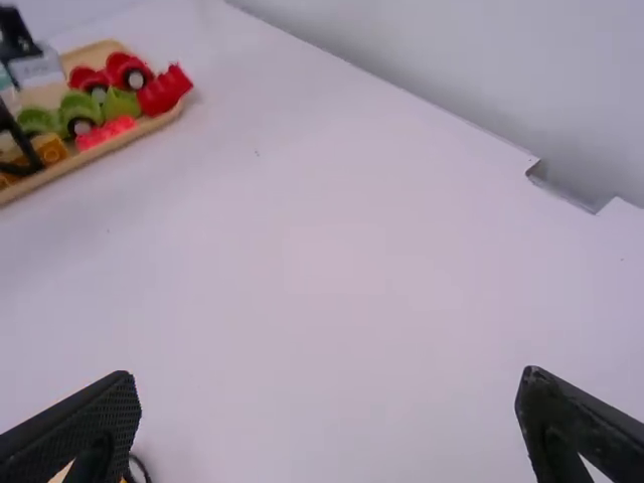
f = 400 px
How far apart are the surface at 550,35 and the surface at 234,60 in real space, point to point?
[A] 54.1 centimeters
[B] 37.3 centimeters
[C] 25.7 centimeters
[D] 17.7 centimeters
[B]
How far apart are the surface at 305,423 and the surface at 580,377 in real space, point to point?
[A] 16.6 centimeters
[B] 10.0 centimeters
[A]
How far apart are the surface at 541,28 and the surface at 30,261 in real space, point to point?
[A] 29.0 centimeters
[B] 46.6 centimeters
[B]
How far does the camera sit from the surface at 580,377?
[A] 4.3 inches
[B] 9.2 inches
[B]
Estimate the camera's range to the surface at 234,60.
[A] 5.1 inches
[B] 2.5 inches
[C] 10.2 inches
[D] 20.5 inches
[D]
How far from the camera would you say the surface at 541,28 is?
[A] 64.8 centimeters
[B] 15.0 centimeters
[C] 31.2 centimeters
[C]
